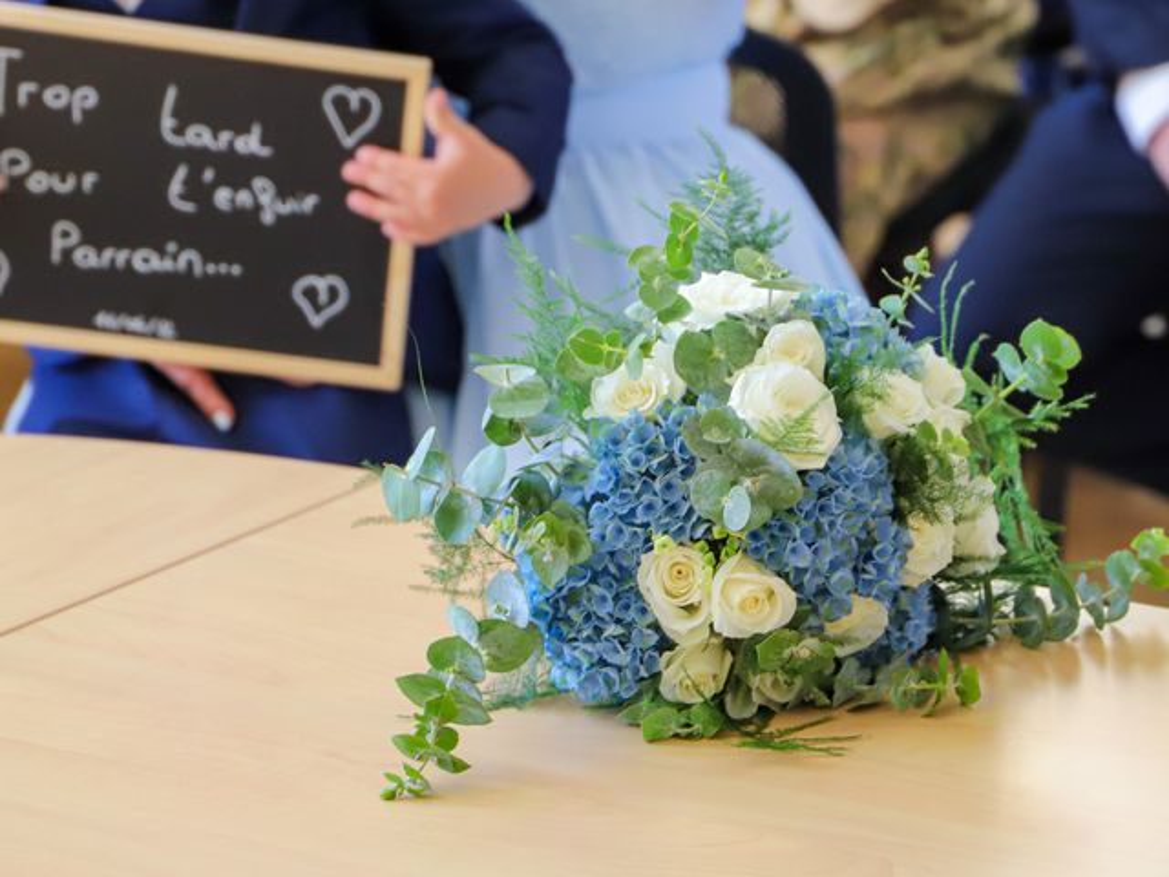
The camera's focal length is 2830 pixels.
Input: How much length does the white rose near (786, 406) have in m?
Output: 0.06
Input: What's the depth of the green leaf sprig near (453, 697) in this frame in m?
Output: 1.50
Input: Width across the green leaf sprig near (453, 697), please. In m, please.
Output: 0.05
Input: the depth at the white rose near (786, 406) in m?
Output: 1.50
